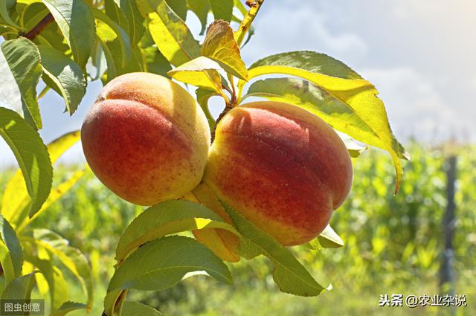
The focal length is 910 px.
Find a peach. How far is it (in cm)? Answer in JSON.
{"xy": [280, 169], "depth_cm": 45.9}
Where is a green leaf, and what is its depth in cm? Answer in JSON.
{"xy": [343, 94], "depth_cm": 47.1}
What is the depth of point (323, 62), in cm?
46.8
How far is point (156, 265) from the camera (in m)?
0.456
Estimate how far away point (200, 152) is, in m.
0.462
